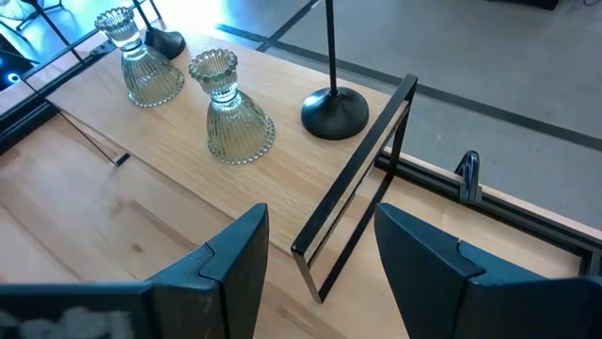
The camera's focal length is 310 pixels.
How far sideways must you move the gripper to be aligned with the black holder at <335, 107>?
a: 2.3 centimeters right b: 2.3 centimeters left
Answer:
a: 2.3 centimeters right
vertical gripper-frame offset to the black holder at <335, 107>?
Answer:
0.7 centimeters up
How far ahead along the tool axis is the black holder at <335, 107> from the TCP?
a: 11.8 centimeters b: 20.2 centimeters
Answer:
b: 20.2 centimeters
